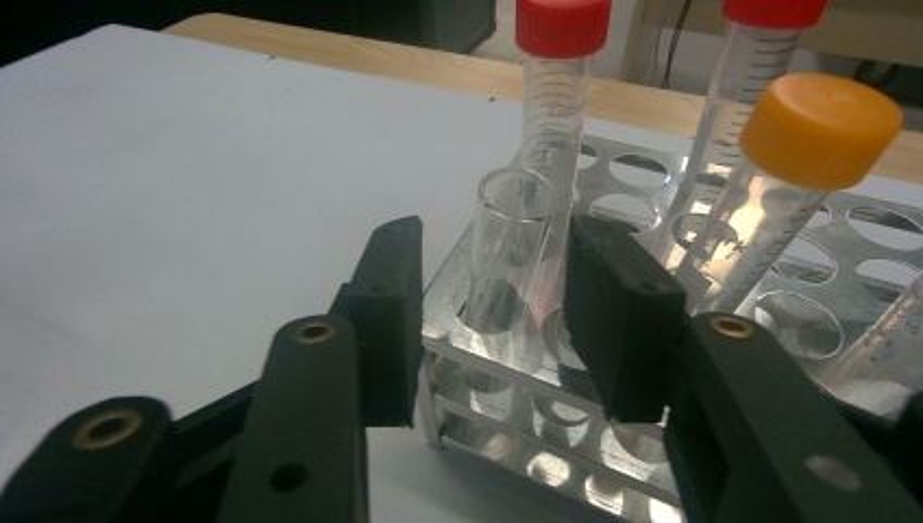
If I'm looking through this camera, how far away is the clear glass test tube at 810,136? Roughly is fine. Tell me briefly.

It's about 0.08 metres away.

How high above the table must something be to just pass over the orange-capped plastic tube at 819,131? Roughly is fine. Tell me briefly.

It reaches 0.13 metres.

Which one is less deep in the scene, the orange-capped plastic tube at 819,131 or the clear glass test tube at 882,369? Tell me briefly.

The orange-capped plastic tube is closer.

